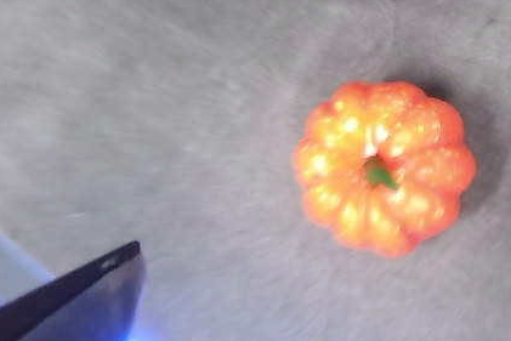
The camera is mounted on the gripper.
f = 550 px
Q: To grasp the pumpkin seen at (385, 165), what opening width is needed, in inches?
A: 3.1 inches
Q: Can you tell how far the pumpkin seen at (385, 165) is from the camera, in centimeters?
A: 25.0 centimeters
